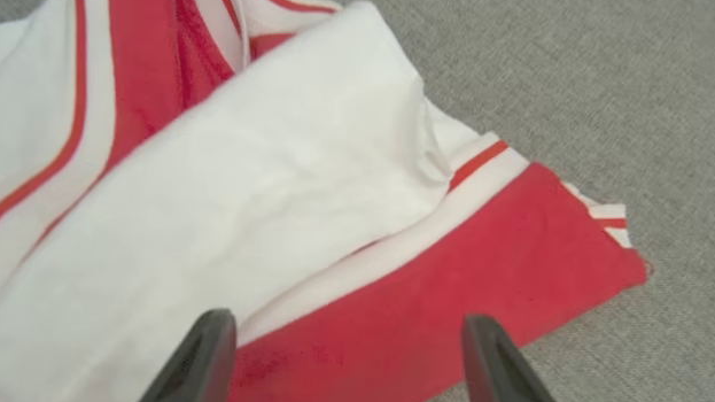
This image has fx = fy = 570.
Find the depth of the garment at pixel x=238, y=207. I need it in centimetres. 13.2 cm
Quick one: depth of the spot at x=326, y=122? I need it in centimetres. 14.4 cm
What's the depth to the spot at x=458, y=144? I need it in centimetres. 16.7 cm
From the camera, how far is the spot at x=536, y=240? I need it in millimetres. 158 mm
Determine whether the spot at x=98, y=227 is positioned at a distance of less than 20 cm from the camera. Yes
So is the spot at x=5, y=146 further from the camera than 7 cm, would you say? Yes
